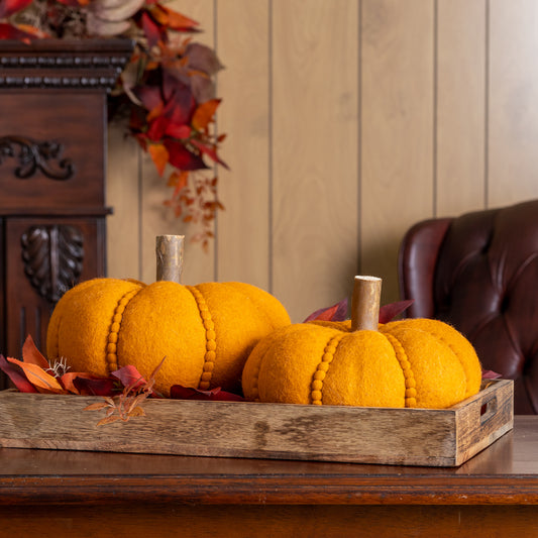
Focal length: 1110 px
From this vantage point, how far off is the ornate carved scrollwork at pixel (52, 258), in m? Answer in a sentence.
The ornate carved scrollwork at pixel (52, 258) appears at a camera distance of 2.077 metres.
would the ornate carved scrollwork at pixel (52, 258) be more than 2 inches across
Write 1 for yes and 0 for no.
1
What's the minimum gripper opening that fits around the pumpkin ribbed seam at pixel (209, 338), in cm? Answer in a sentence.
The span of the pumpkin ribbed seam at pixel (209, 338) from edge to edge is 1.0 centimetres.
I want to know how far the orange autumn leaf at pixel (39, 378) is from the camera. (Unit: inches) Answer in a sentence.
Looking through the camera, the orange autumn leaf at pixel (39, 378) is about 44.9 inches away.
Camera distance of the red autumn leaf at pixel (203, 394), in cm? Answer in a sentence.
The red autumn leaf at pixel (203, 394) lies at roughly 111.2 centimetres from the camera.
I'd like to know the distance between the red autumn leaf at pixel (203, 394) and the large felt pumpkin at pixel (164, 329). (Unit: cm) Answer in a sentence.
From the red autumn leaf at pixel (203, 394) to the large felt pumpkin at pixel (164, 329) it is 7.7 centimetres.
